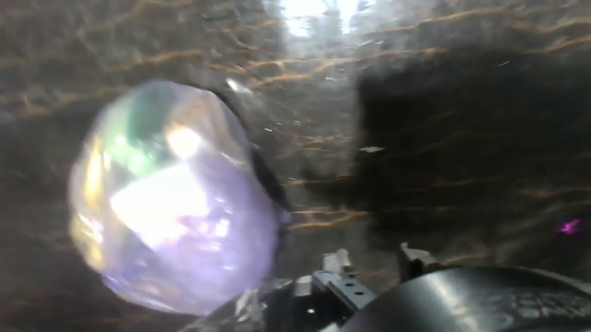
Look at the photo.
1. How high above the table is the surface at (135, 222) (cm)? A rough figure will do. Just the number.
12
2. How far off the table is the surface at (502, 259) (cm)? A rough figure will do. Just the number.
0
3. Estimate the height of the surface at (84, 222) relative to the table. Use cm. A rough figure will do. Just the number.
10
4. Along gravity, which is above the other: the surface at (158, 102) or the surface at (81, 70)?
surface at (158, 102)
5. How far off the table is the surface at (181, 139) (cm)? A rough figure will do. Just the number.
9
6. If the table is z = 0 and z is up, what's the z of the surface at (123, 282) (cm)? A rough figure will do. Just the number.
11
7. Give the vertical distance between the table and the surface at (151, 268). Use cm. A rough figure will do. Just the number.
11
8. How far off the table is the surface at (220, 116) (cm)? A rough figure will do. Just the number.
4
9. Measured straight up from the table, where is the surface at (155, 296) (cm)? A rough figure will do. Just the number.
11
